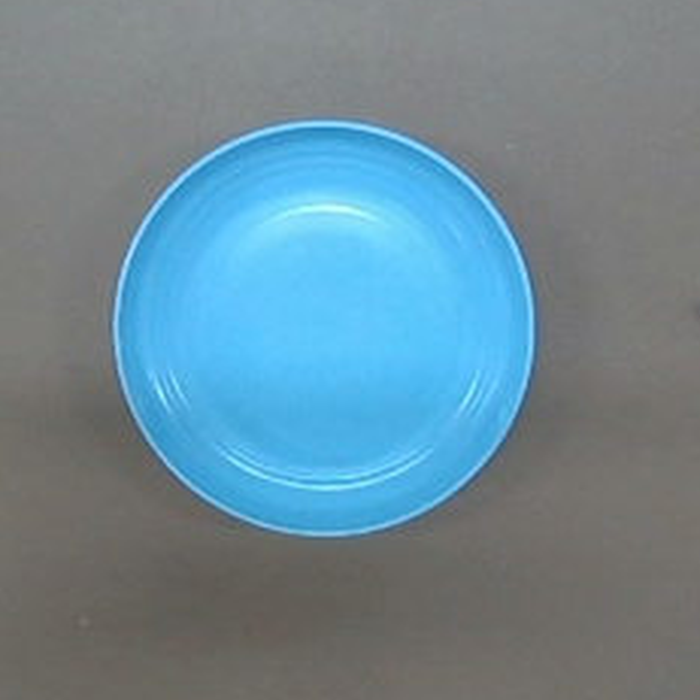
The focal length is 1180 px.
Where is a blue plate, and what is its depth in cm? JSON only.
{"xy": [322, 289], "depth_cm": 56.4}
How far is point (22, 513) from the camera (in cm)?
59.9
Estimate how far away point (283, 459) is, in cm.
58.1
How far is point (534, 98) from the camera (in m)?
0.55
